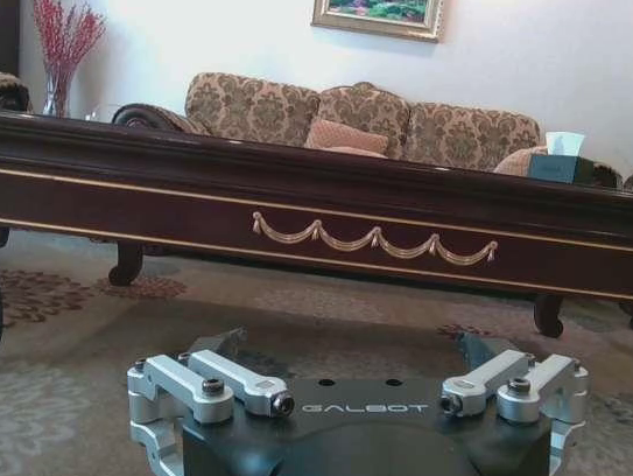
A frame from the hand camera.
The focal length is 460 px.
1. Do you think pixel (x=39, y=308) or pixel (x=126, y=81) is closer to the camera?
Pixel (x=39, y=308)
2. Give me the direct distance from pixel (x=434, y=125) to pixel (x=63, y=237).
Roughly 2.04 m
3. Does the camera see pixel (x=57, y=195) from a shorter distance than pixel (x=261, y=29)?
Yes
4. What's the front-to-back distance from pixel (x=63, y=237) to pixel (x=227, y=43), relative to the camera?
Roughly 0.65 m
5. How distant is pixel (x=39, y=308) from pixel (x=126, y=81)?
Roughly 2.07 m
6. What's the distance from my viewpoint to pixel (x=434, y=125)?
Roughly 2.61 m
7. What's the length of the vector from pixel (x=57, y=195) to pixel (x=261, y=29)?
Roughly 2.36 m
